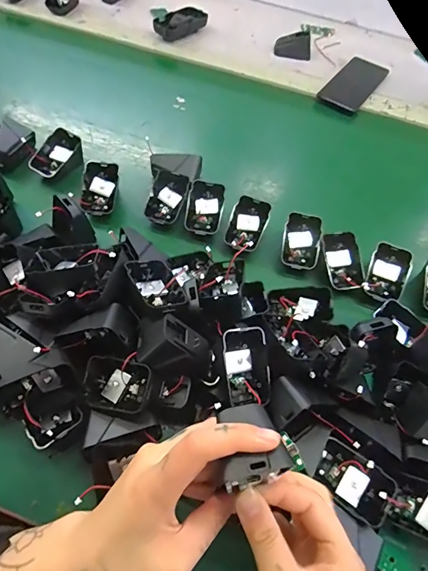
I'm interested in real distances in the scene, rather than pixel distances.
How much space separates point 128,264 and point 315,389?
0.705 ft

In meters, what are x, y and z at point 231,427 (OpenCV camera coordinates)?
(0.009, 0.077, 0.210)

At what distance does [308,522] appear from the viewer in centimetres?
24.6

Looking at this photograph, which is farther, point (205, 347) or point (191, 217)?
point (191, 217)

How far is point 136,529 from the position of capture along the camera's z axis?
21.7cm

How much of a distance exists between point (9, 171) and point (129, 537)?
0.49 meters

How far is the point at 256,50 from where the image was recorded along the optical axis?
0.74 meters

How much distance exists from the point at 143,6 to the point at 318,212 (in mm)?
548

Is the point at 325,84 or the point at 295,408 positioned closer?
the point at 295,408

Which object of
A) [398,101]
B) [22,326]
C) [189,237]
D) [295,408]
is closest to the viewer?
[295,408]

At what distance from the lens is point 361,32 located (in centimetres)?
81.1

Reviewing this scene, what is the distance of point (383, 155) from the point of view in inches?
27.29

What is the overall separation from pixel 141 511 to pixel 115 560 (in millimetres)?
34

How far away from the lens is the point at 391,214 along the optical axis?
2.376ft

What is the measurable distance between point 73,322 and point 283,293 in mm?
222

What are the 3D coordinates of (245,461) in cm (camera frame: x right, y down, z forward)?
(1.7, 9.5, 20.9)

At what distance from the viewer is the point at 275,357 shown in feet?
1.19

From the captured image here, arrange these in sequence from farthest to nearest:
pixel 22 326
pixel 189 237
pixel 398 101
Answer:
pixel 398 101 → pixel 189 237 → pixel 22 326

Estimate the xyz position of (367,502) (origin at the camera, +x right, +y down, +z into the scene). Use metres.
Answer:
(0.131, 0.186, 0.333)

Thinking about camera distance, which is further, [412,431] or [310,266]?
[310,266]

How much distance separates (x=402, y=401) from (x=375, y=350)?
5.5 centimetres

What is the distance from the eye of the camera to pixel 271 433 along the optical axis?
211 millimetres

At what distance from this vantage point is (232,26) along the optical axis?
0.78m
